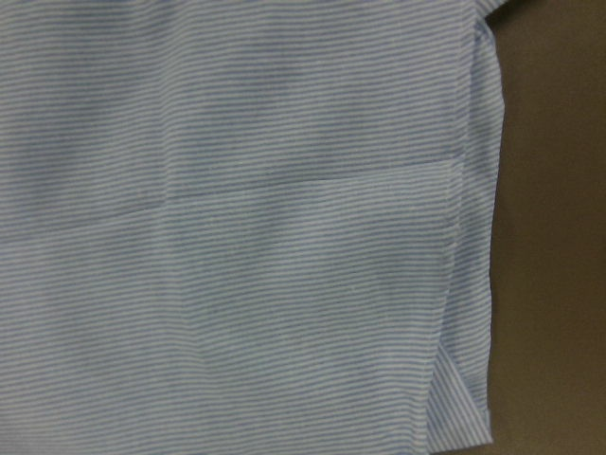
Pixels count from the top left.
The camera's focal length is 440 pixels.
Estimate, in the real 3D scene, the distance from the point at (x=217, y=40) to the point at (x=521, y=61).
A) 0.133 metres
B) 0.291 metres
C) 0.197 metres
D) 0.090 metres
A
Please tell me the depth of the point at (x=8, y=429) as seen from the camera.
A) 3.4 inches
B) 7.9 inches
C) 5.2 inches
B
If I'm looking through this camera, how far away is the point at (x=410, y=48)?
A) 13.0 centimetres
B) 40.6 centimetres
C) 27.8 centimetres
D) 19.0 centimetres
D
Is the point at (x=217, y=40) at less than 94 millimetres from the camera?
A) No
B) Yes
A
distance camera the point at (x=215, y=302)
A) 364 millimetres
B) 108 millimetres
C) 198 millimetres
C
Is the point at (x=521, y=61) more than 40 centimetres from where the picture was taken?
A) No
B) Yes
A
